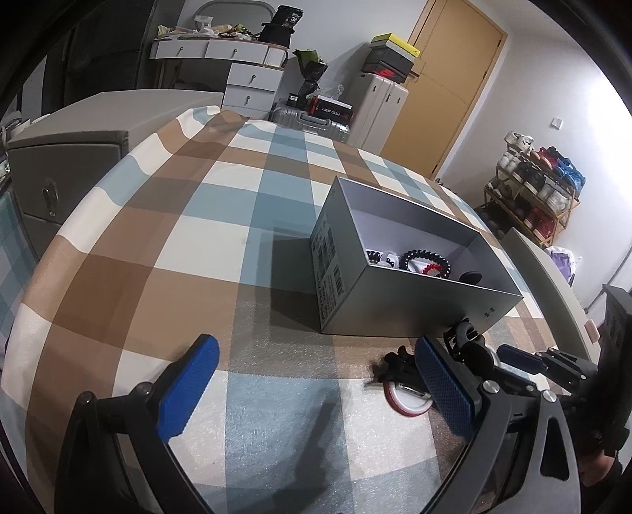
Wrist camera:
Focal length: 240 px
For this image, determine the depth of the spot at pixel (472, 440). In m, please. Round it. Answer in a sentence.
The spot at pixel (472, 440) lies at roughly 0.04 meters from the camera.
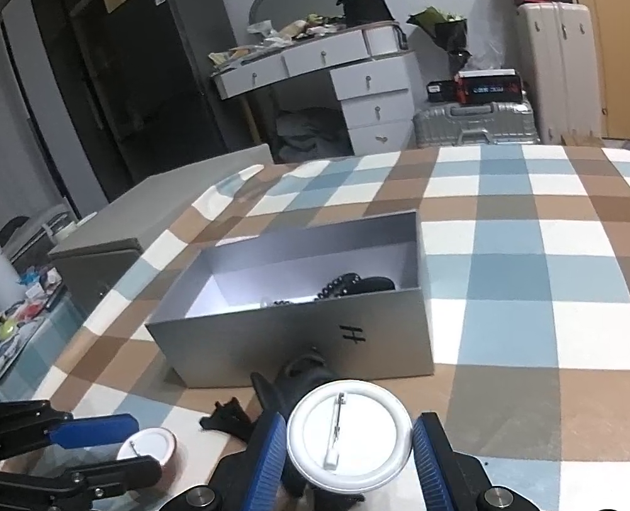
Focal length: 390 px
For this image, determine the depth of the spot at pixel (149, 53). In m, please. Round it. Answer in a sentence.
The spot at pixel (149, 53) lies at roughly 1.85 meters from the camera.
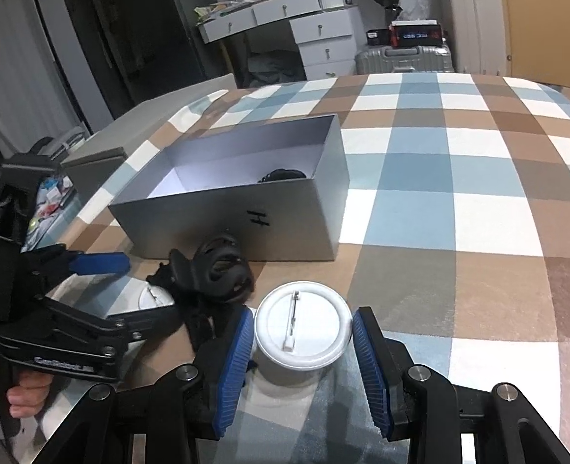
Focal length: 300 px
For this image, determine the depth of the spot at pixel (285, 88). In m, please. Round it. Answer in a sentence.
The spot at pixel (285, 88) lies at roughly 0.57 meters from the camera.
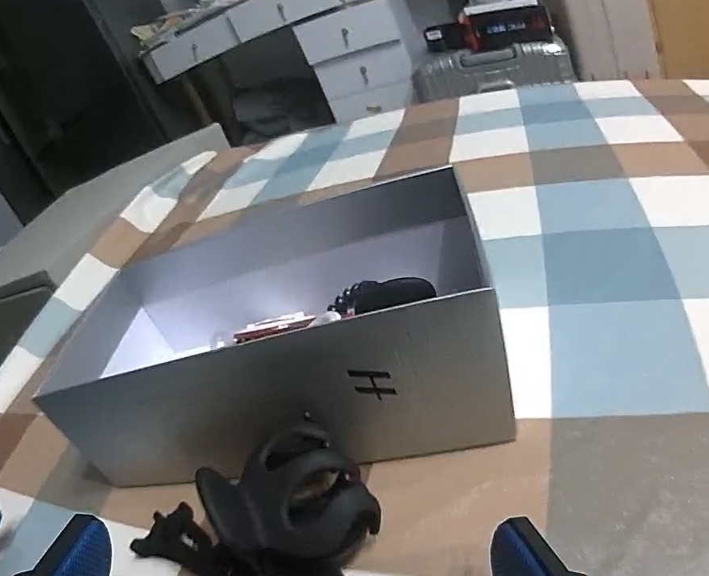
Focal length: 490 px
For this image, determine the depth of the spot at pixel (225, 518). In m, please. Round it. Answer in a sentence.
The spot at pixel (225, 518) lies at roughly 0.12 meters from the camera.
